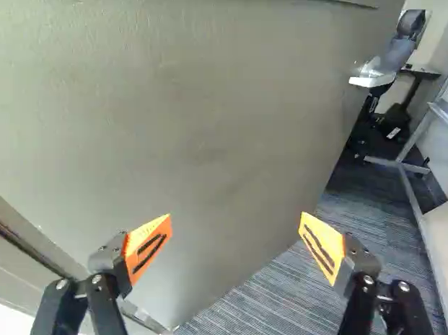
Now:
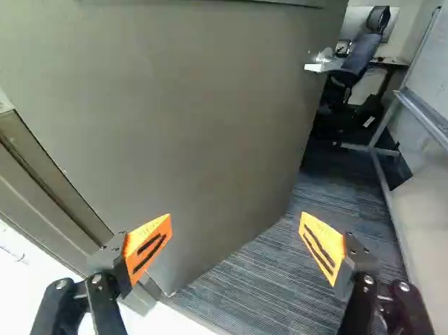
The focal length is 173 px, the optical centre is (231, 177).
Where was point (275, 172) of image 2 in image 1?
[298, 197]
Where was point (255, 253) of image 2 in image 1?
[270, 284]
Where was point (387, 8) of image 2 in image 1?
[423, 12]
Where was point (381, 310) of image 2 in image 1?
on the gripper
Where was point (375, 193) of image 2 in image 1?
[405, 217]
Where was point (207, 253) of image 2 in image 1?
[216, 285]
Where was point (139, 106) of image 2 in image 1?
[137, 137]
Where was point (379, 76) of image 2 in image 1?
[404, 84]
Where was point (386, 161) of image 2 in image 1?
[414, 179]
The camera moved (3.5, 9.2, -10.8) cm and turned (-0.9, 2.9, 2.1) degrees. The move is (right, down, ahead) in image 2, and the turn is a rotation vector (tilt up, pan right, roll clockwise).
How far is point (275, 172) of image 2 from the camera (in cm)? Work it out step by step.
In image 1: (298, 197)
Lens distortion: small
Without the rotation = (298, 197) rotated by (0.9, -2.9, -2.1) degrees = (289, 192)
Parallax in y = 192 - 172 = 20 px
Pixels from centre = 192 - 177 = 15 px
Depth = (focal length * move down - pixels from centre * move ahead) / parallax = (173 * 9.2 - 15 * (-10.8)) / 20 = (1591.6 - (-162)) / 20 = 1753.6 / 20 = 87.7 cm
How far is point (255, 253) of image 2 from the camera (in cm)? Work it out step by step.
In image 1: (270, 284)
Lens distortion: small
Without the rotation = (270, 284) rotated by (0.9, -2.9, -2.1) degrees = (264, 278)
Parallax in y = 278 - 253 = 25 px
Pixels from centre = 278 - 177 = 101 px
Depth = (focal length * move down - pixels from centre * move ahead) / parallax = (173 * 9.2 - 101 * (-10.8)) / 25 = (1591.6 - (-1090.8)) / 25 = 2682.4 / 25 = 107.3 cm
